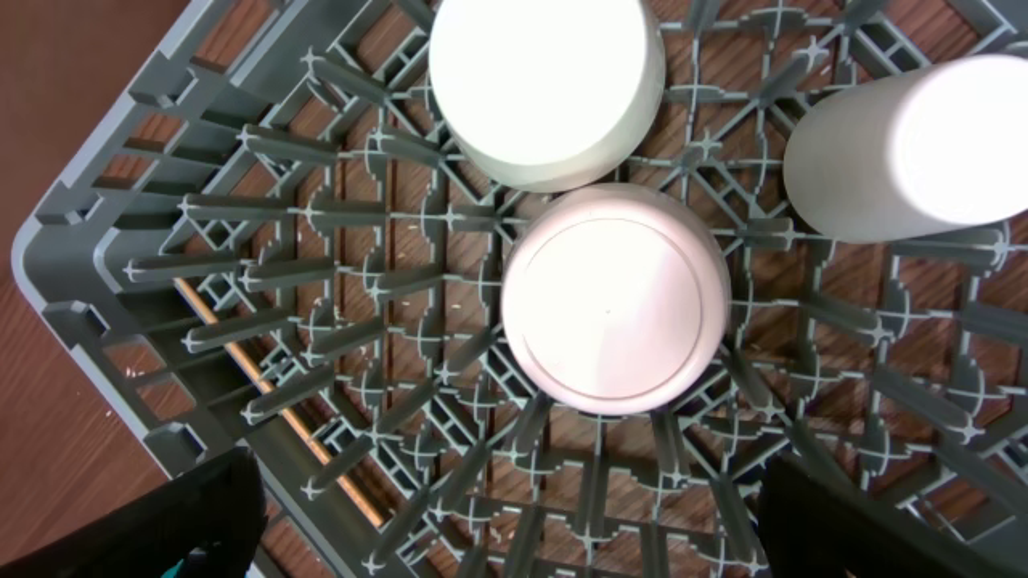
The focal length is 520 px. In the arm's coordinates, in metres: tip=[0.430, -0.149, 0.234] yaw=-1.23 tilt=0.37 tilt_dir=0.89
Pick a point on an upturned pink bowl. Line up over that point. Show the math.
Upturned pink bowl: pixel (612, 297)
Going straight down, the gripper lands at: (573, 327)
Offset right in the image ≈ 0.017 m
Offset up in the image ≈ 0.014 m
Image right, in the arm's axes = (cos(yaw), sin(yaw)) = (cos(-1.23), sin(-1.23)) = (0.334, -0.942)
Image up, in the arm's axes = (-sin(yaw), cos(yaw)) = (0.942, 0.334)
Move = offset right × image right + offset up × image up = 0.017 × (0.334, -0.942) + 0.014 × (0.942, 0.334) = (0.019, -0.011) m
New position = tip + move = (0.430, -0.149) + (0.019, -0.011) = (0.449, -0.160) m
Distance to move = √(0.019² + (-0.011)²) = 0.022 m
Already lined up (within 0.02 m)? 0.022 ≥ 0.02, so no
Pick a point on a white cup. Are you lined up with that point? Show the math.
White cup: pixel (908, 145)
Going straight down, the gripper lands at: (573, 327)
Offset right in the image ≈ 0.117 m
Offset up in the image ≈ 0.074 m
Image right, in the arm's axes = (cos(yaw), sin(yaw)) = (cos(-1.23), sin(-1.23)) = (0.334, -0.942)
Image up, in the arm's axes = (-sin(yaw), cos(yaw)) = (0.942, 0.334)
Move = offset right × image right + offset up × image up = 0.117 × (0.334, -0.942) + 0.074 × (0.942, 0.334) = (0.109, -0.085) m
New position = tip + move = (0.430, -0.149) + (0.109, -0.085) = (0.539, -0.234) m
Distance to move = √(0.109² + (-0.085)²) = 0.138 m
Lined up (within 0.02 m)? 0.138 ≥ 0.02, so no
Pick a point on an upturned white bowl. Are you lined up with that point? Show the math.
Upturned white bowl: pixel (546, 81)
Going straight down, the gripper lands at: (573, 327)
Offset right in the image ≈ -0.013 m
Offset up in the image ≈ 0.109 m
Image right, in the arm's axes = (cos(yaw), sin(yaw)) = (cos(-1.23), sin(-1.23)) = (0.334, -0.942)
Image up, in the arm's axes = (-sin(yaw), cos(yaw)) = (0.942, 0.334)
Move = offset right × image right + offset up × image up = -0.013 × (0.334, -0.942) + 0.109 × (0.942, 0.334) = (0.098, 0.049) m
New position = tip + move = (0.430, -0.149) + (0.098, 0.049) = (0.528, -0.100) m
Distance to move = √(0.098² + 0.049²) = 0.110 m
Lined up (within 0.02 m)? 0.110 ≥ 0.02, so no
